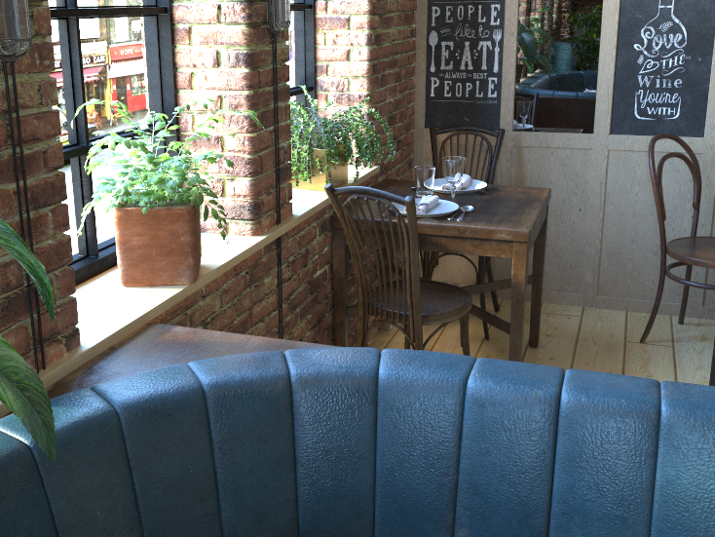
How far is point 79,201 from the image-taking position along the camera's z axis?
87.3 inches

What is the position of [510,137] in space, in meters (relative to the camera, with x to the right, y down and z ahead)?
(0.76, -0.65, 4.30)

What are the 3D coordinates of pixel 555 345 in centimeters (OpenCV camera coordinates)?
(89, 35, 394)

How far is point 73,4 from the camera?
2076 mm

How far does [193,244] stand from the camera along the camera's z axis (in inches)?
84.2

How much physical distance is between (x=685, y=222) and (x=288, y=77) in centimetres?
231

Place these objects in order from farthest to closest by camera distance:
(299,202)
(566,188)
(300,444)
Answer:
(566,188)
(299,202)
(300,444)

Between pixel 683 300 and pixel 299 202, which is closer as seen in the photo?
pixel 299 202

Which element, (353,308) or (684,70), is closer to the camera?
(353,308)

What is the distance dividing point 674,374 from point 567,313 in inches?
30.6

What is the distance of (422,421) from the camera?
1652mm

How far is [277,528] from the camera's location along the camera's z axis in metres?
1.66

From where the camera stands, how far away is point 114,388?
159 centimetres

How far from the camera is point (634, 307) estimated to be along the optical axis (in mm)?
4355

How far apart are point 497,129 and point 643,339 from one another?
1226 millimetres

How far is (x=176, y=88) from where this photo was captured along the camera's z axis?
256 cm

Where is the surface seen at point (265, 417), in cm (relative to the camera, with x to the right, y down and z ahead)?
(-18, 28, 164)

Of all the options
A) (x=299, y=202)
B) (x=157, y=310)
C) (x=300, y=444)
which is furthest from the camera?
(x=299, y=202)

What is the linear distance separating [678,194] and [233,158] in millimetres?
2466

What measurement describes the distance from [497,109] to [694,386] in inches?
112

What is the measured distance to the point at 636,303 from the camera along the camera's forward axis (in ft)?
14.3

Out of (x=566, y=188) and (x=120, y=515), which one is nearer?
(x=120, y=515)

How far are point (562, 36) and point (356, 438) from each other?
2.98 metres
